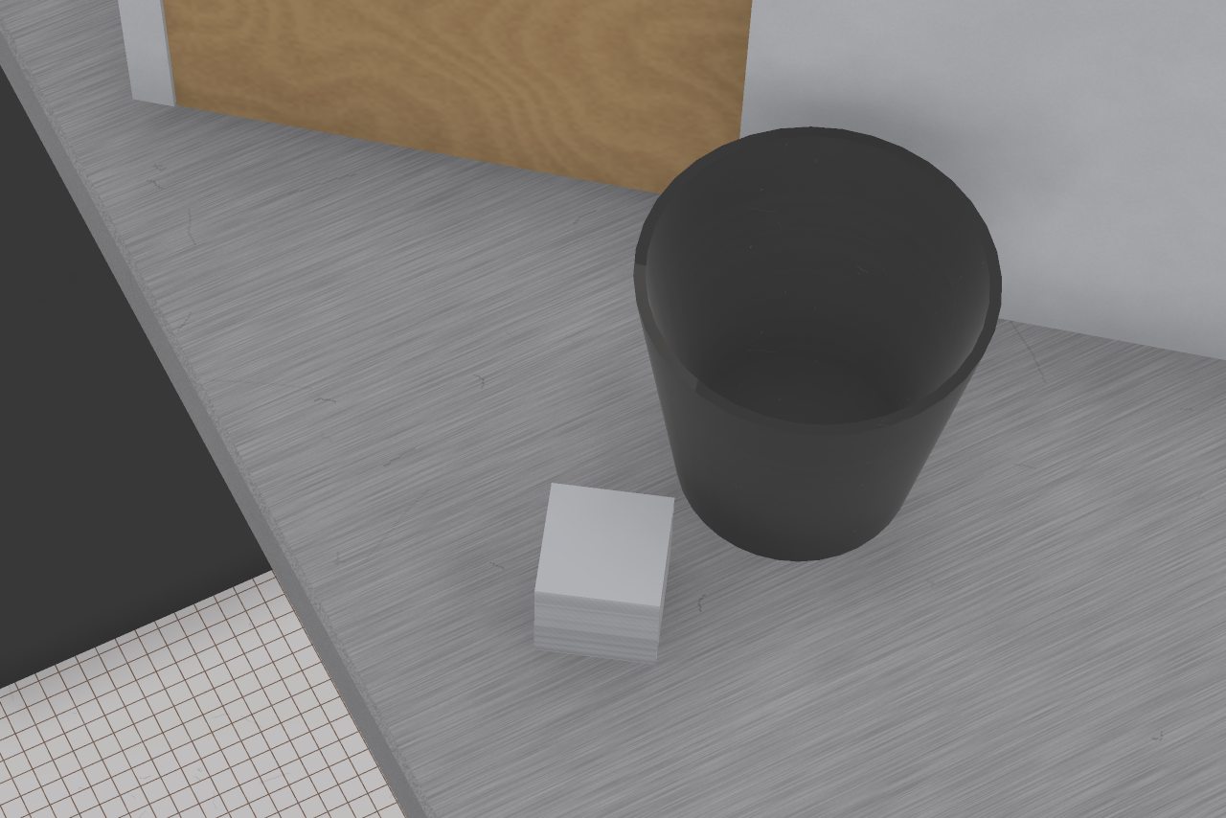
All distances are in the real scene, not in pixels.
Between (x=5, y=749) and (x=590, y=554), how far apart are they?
1099mm

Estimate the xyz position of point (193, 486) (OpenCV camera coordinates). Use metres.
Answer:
(-0.221, 0.041, 1.905)

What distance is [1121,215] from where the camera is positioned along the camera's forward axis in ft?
3.099

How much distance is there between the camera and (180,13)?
3.213ft

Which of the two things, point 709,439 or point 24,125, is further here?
point 24,125

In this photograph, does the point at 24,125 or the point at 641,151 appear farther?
the point at 24,125

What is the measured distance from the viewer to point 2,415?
5.780 feet

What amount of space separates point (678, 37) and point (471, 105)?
73 mm

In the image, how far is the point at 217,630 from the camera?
1.999 m

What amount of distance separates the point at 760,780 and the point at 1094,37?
205mm

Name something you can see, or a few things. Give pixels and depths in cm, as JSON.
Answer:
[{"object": "cup", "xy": [810, 331], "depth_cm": 97.5}]

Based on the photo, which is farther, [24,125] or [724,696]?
[24,125]

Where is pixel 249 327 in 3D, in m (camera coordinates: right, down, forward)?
(-0.099, -0.022, 0.989)

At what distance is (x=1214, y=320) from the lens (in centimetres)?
97.6

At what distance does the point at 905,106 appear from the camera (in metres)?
0.924

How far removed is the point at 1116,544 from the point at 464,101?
0.699 feet

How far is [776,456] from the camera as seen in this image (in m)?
0.889

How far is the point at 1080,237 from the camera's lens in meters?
0.956
